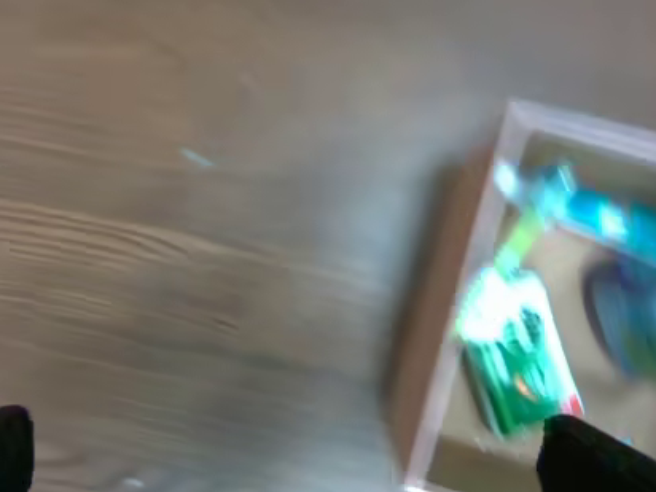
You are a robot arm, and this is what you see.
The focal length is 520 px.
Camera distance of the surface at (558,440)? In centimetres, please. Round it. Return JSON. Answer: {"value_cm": 9}
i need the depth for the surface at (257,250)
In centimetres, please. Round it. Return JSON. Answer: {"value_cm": 34}
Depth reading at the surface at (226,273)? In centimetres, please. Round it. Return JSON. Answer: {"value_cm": 34}
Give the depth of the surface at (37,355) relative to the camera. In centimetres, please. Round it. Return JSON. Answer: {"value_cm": 34}
